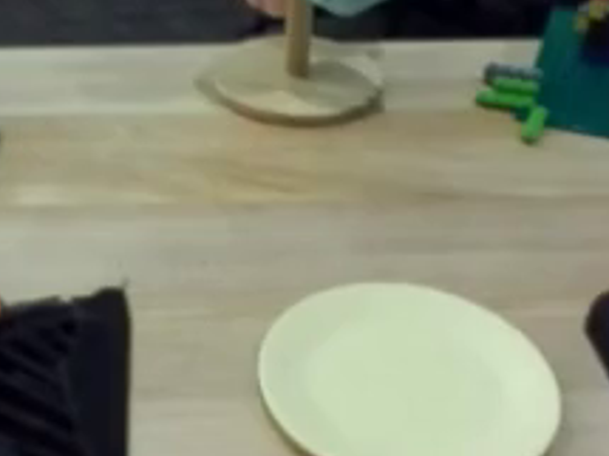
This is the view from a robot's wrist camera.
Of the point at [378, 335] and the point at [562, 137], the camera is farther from the point at [562, 137].
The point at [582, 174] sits 0.570m from the camera.
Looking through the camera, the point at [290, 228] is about 0.508m away.
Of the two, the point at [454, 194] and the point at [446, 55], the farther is the point at [446, 55].
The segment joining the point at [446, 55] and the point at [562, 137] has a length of 0.107m.
